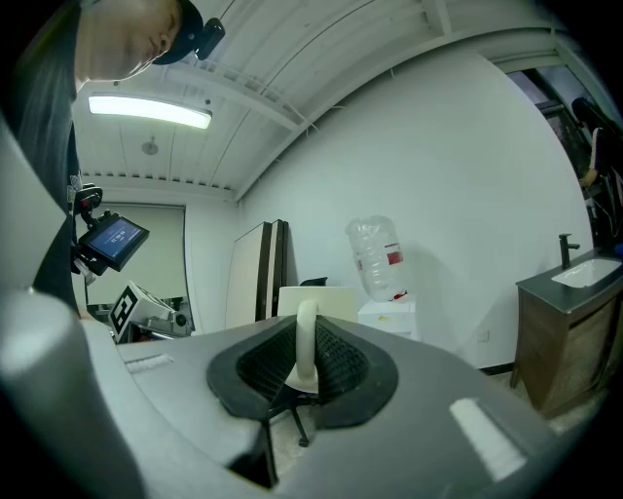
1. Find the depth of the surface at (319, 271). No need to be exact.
143 centimetres
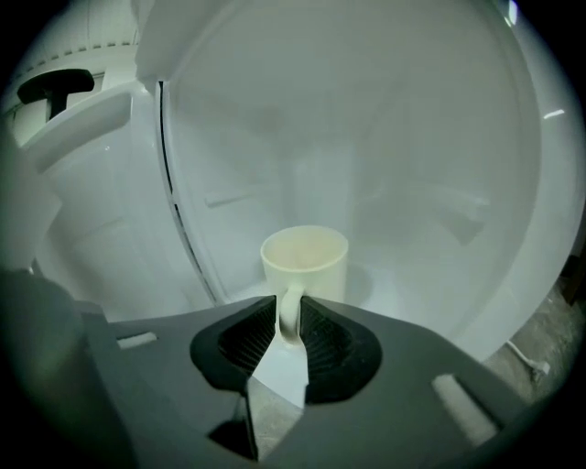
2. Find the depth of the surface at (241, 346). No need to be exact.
6 centimetres
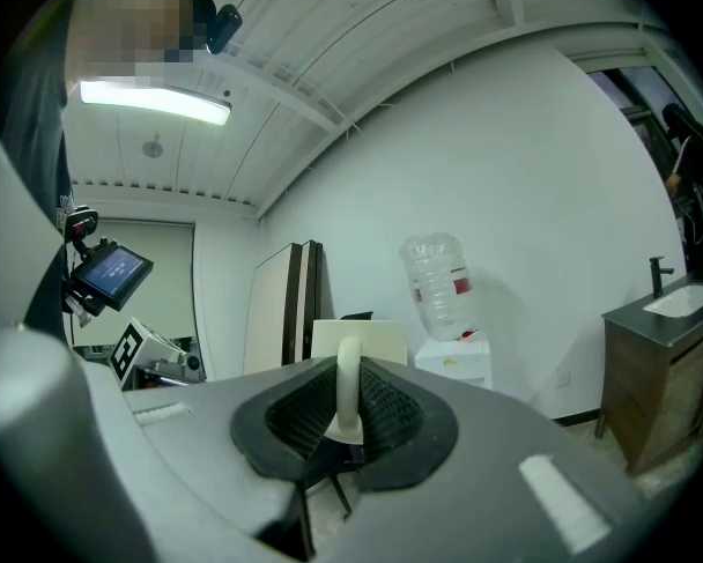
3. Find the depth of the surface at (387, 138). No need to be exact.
115 centimetres
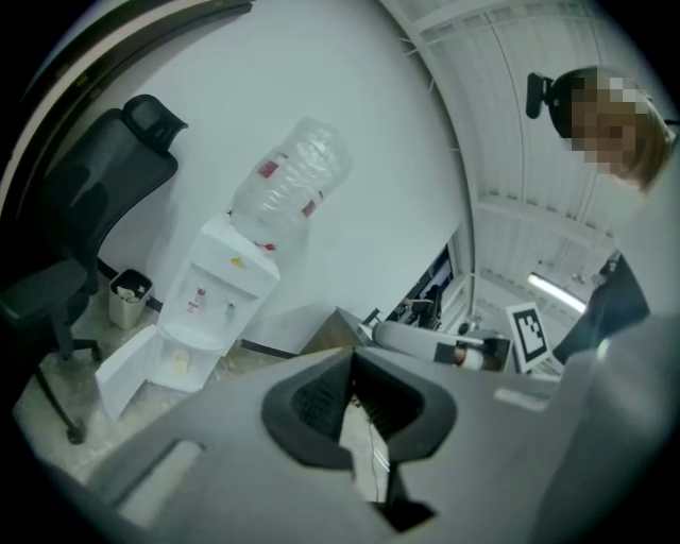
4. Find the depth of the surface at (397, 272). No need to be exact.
155 centimetres
